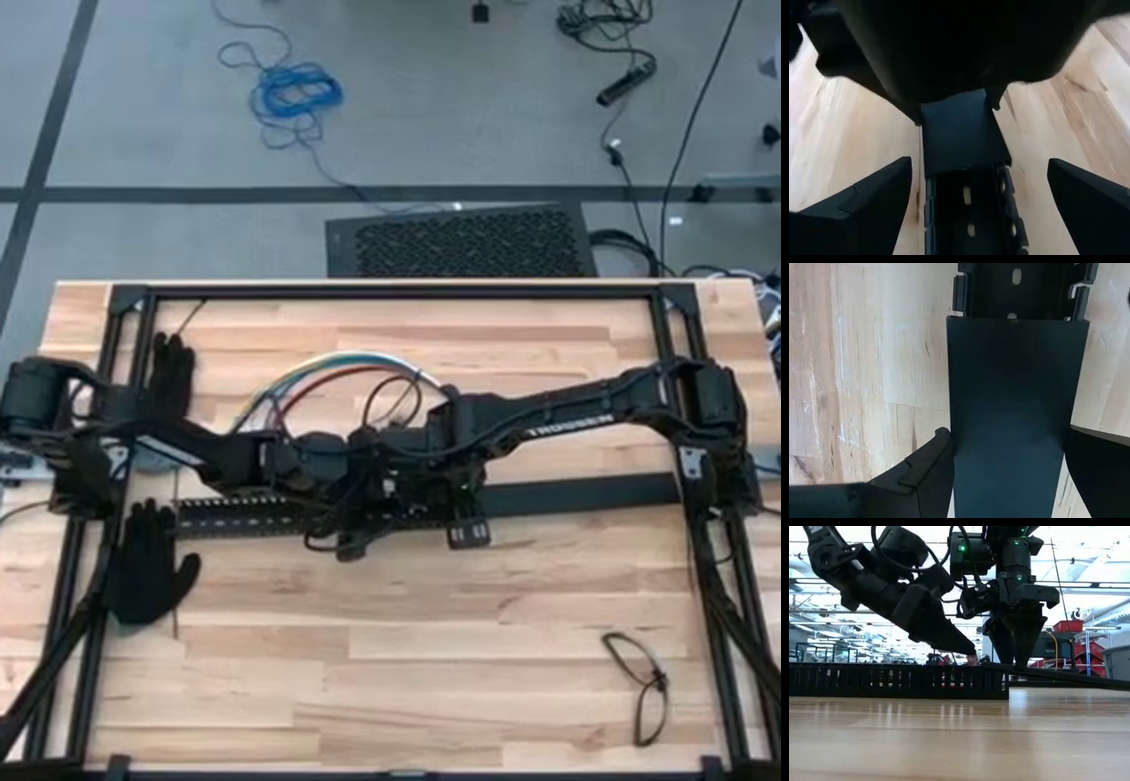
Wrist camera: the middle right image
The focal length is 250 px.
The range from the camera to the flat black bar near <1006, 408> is 4 in.
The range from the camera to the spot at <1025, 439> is 4 in.
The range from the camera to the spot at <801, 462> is 7 in.
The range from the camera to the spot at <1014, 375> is 4 in.
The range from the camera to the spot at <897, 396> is 6 in.
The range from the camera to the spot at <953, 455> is 4 in.
